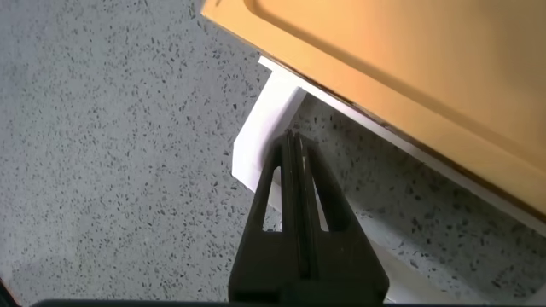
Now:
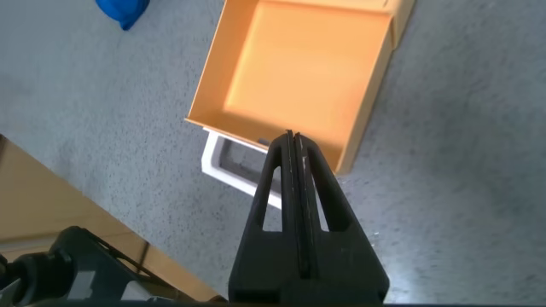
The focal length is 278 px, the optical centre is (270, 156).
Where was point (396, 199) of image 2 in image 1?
out of view
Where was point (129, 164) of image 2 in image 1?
[36, 231]
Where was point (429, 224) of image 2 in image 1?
out of view
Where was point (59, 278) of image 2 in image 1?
out of view
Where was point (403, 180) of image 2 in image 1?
out of view
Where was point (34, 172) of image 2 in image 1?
out of view
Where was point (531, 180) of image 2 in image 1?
out of view
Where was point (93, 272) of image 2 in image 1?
out of view
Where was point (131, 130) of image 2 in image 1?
[40, 176]
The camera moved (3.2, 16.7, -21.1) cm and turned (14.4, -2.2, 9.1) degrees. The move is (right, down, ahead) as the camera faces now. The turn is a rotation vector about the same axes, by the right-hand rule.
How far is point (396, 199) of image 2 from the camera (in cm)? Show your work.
Same point in image 1: out of view, so can't triangulate
Depth by eye: about 28.3 cm
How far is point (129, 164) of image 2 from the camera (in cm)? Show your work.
Same point in image 1: (36, 231)
Lens distortion: small
Without the rotation = (36, 231) rotated by (-14.4, 2.2, -9.1) degrees = (48, 350)
Shift in y = 350 - 164 = 186 px
Pixels from centre = 350 - 156 = 194 px
Depth = (focal length * move down - pixels from centre * move ahead) / shift = (278 * 16.7 - 194 * (-21.1)) / 186 = (4642.6 - (-4093.4)) / 186 = 8736 / 186 = 47.0 cm
